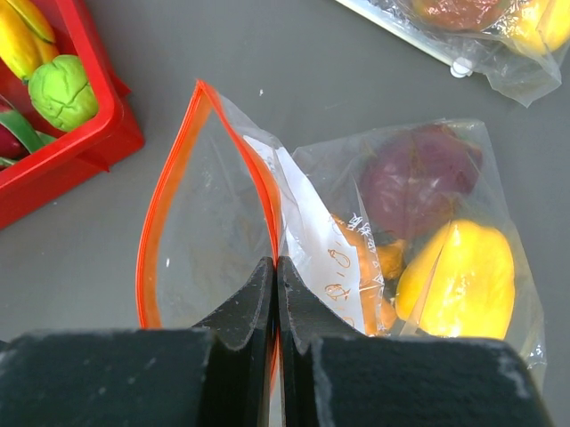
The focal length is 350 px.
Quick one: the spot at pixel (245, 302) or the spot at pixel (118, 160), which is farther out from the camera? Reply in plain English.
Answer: The spot at pixel (118, 160) sits farther back.
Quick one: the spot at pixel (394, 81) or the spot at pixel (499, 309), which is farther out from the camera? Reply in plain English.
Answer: The spot at pixel (394, 81) sits farther back.
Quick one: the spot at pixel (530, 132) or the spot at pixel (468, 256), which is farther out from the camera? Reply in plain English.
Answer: The spot at pixel (530, 132) sits farther back.
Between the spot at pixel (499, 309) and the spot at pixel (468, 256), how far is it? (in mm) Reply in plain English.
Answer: My estimate is 38 millimeters.
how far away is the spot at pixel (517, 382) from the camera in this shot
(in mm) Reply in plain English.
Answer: 31 millimeters from the camera.
